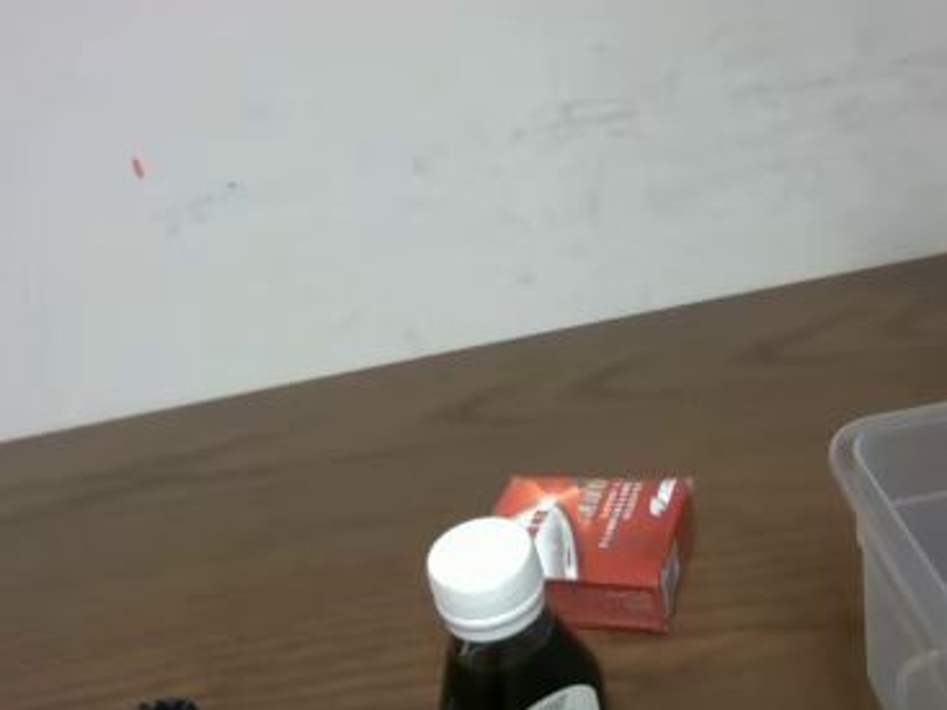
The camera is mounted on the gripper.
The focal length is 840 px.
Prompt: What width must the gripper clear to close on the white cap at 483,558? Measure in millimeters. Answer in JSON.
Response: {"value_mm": 29}

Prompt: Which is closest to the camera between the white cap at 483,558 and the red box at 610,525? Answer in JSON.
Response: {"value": "white cap"}

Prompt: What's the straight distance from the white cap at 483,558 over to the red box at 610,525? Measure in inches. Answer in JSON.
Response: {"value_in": 5.3}

